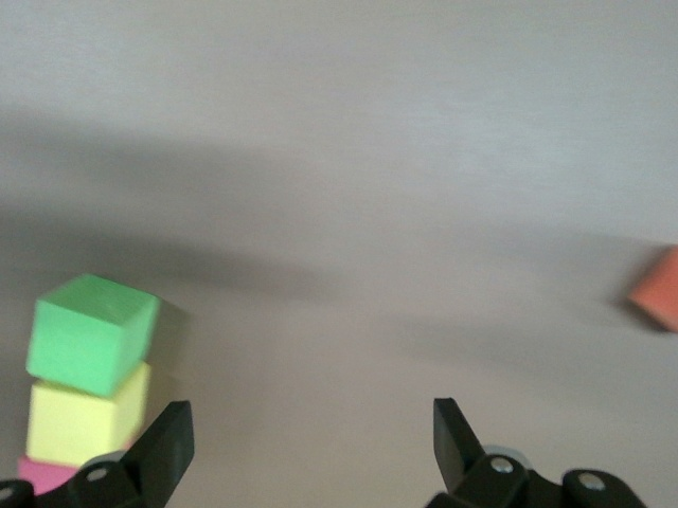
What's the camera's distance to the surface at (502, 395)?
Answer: 15.1 inches.
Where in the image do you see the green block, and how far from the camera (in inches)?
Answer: (91, 333), 11.0 inches
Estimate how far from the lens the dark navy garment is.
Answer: No dark navy garment in view, so I can't say.
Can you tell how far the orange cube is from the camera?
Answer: 13.0 inches.
